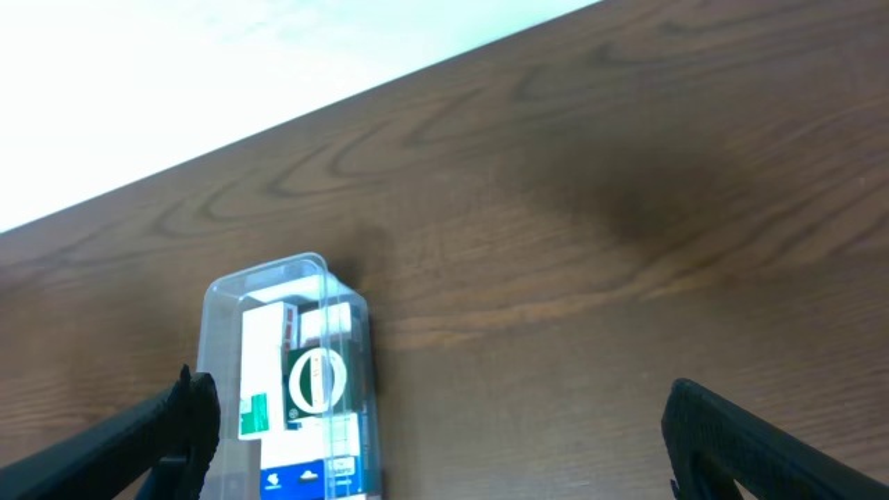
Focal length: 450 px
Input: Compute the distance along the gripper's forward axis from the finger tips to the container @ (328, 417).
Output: 22.1cm.
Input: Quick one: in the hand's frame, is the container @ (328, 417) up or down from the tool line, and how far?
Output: Down 22.4cm.
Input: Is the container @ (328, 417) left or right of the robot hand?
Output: Left.
